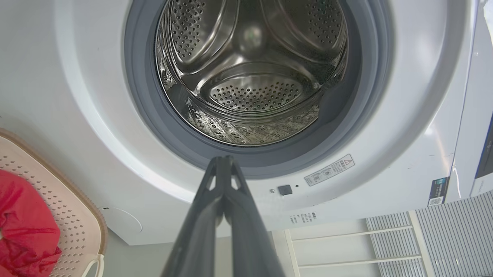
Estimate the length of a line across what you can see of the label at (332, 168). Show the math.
Actual span ≈ 8.0 cm
Endpoints: (307, 182), (352, 159)
Span in the image = sqrt((352 - 307)^2 + (182 - 159)^2) = 51 px
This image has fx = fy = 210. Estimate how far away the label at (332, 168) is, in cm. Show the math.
Distance = focal length * actual span / span in the image = 210 * 8.0 / 51 = 32.9 cm
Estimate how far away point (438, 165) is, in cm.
29.9
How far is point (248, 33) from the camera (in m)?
0.62
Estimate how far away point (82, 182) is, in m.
0.43
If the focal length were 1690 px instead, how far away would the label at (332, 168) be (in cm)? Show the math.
Distance = focal length * actual span / span in the image = 1690 * 8.0 / 51 = 265.1 cm
